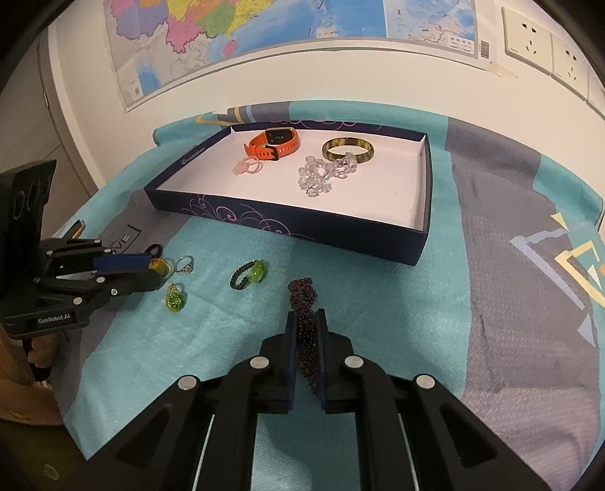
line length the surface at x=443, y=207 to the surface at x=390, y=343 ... 13.9 centimetres
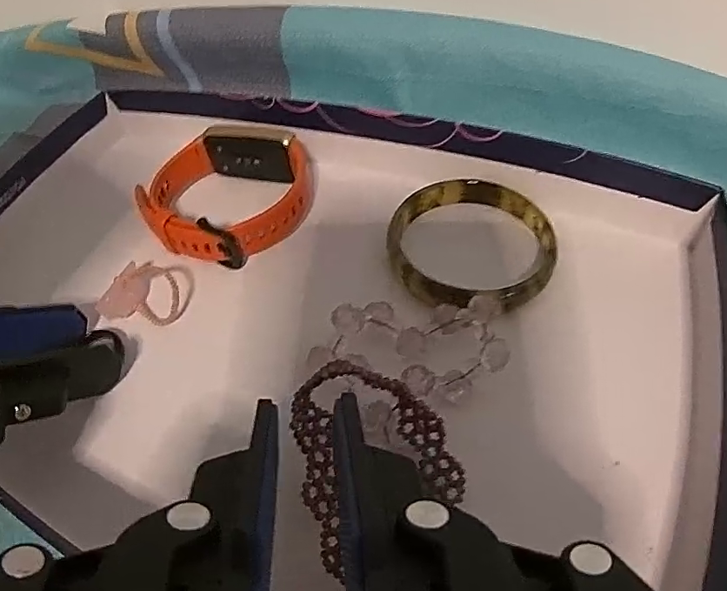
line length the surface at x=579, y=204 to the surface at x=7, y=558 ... 20.6 centimetres
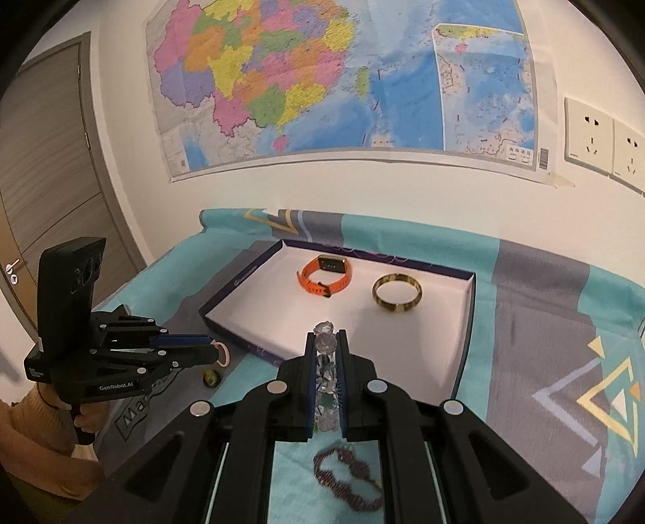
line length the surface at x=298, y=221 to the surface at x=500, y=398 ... 41.9 centimetres
